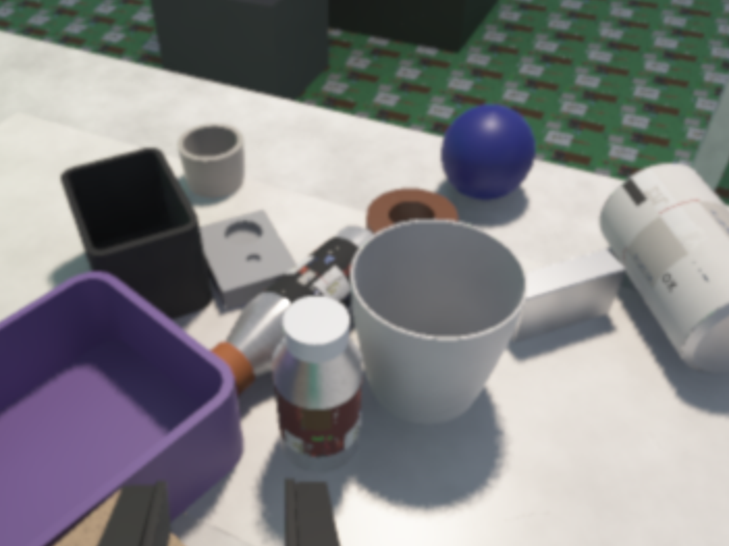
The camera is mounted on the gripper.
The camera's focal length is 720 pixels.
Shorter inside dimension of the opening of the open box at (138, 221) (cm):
5.9
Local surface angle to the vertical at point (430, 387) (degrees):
9
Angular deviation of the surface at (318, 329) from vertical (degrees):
90
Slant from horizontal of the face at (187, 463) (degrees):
90
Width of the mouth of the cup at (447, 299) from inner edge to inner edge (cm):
8.5
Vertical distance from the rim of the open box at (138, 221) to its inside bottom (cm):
6.2
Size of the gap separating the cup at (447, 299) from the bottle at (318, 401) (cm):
0.8
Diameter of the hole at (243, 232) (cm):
2.7
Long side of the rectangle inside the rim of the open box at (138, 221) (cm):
8.7
